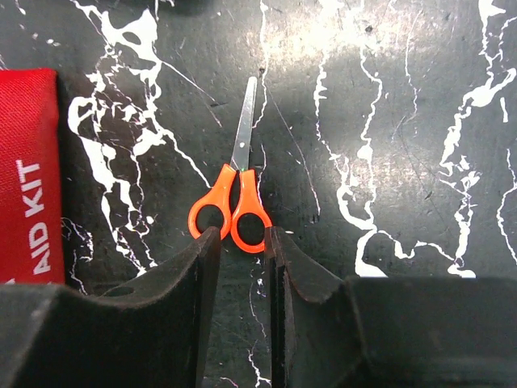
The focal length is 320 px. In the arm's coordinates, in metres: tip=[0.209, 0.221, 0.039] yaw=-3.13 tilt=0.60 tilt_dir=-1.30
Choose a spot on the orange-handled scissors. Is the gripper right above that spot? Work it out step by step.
Orange-handled scissors: pixel (248, 192)
Going straight down, the gripper lands at: (250, 214)
Gap right in the picture: about -0.001 m
Gap up in the picture: about 0.013 m
Picture right, in the arm's axes = (cos(yaw), sin(yaw)) = (cos(-3.13), sin(-3.13)) = (-1.000, -0.012)
Picture up, in the arm's axes = (-sin(yaw), cos(yaw)) = (0.012, -1.000)
Move = gap right * picture right + gap up * picture up = -0.001 * (-1.000, -0.012) + 0.013 * (0.012, -1.000) = (0.001, -0.013) m
New position = tip + move = (0.209, 0.221) + (0.001, -0.013) = (0.210, 0.208) m
Distance to move = sqrt(0.001^2 + (-0.013)^2) = 0.013 m
Lined up (within 0.02 m)? 0.013 < 0.02, so yes
